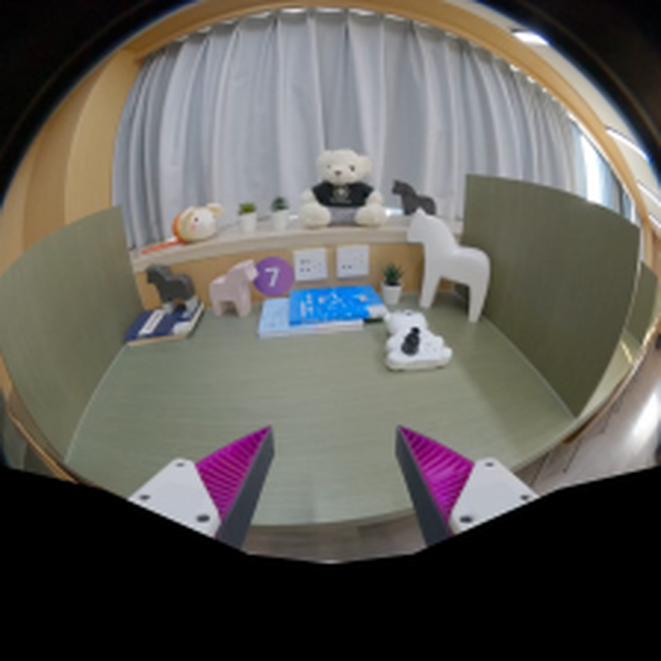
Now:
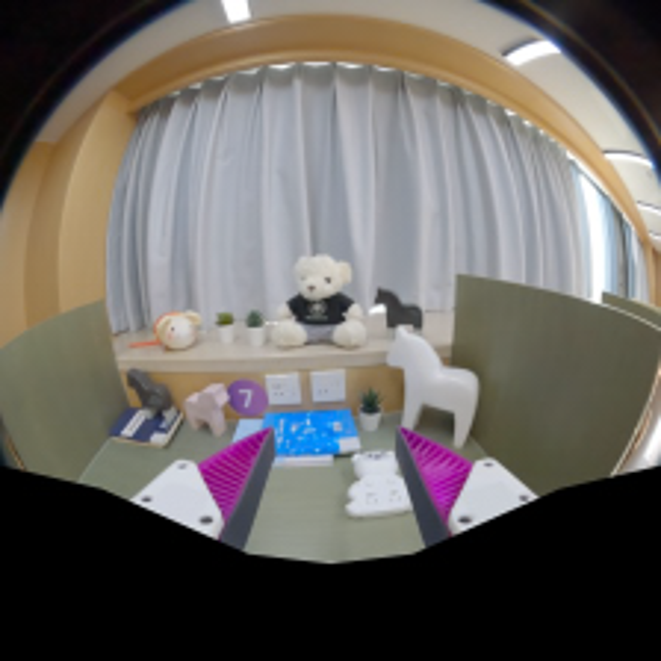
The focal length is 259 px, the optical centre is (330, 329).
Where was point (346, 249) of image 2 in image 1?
[358, 154]
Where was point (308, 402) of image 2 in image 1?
[333, 278]
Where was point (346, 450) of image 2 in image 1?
[375, 314]
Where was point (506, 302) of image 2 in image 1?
[510, 195]
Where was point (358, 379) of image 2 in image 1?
[380, 254]
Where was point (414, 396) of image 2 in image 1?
[433, 270]
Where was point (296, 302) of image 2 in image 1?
[320, 188]
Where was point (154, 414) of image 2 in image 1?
[175, 308]
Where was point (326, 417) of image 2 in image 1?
[350, 291]
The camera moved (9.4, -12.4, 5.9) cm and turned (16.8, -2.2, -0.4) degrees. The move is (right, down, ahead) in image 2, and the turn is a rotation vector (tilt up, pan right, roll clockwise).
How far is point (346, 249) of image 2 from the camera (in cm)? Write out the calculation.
In image 1: (358, 154)
Lens distortion: too large to triangulate
Depth by eye ≈ 103.3 cm
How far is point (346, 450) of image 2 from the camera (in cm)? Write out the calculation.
In image 1: (375, 314)
Lens distortion: too large to triangulate
Depth by eye ≈ 52.6 cm
